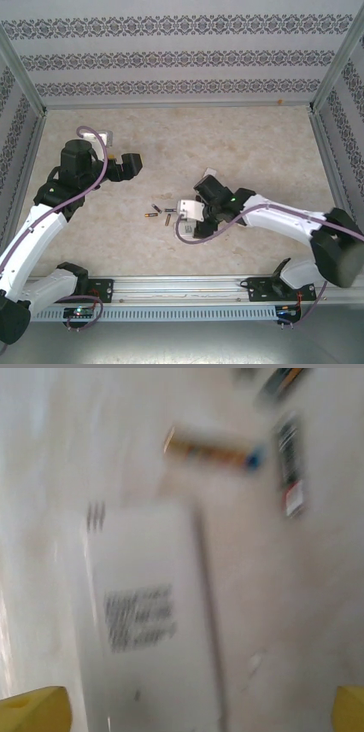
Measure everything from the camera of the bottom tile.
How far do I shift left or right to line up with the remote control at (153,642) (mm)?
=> left by 19mm
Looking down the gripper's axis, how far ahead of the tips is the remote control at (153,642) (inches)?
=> 1.5in
